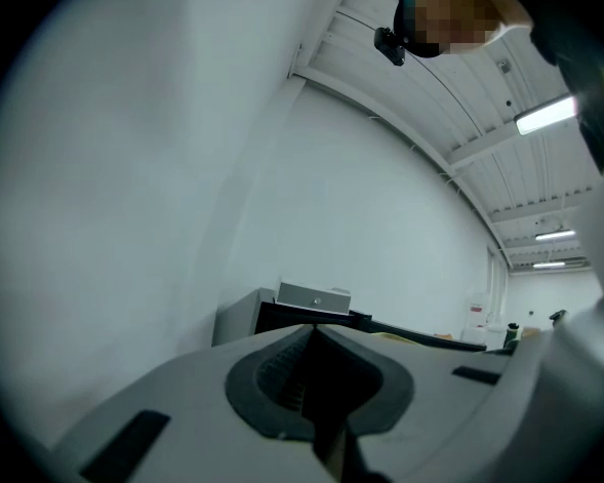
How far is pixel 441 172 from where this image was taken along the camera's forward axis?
1449 mm

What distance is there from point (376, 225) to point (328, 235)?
0.39 metres

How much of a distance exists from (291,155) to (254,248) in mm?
613

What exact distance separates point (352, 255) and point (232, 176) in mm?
809

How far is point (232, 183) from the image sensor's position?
0.73 metres

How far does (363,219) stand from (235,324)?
965mm

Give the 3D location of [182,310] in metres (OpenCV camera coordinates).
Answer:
(-0.523, 0.293, 0.547)

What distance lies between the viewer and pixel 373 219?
3.283ft

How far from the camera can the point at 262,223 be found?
784 mm

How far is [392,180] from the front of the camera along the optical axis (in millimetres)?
1128

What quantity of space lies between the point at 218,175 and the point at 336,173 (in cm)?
71.1

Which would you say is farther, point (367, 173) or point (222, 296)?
point (367, 173)

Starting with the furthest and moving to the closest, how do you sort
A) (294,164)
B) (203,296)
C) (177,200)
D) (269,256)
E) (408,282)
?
(408,282) → (294,164) → (269,256) → (203,296) → (177,200)

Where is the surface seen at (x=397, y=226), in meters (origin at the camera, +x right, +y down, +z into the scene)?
(0.729, -0.122, 1.064)

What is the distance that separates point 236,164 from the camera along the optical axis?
75.4 cm

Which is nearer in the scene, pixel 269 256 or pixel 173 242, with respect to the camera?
pixel 173 242

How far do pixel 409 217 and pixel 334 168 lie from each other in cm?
75.6

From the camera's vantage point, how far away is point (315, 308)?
448 millimetres

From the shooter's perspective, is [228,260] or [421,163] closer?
[228,260]

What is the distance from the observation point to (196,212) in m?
0.54

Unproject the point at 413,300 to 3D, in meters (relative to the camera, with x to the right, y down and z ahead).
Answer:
(0.891, 0.476, 1.018)

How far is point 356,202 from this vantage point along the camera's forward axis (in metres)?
0.98

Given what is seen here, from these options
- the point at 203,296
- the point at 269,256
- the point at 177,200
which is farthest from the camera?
the point at 269,256
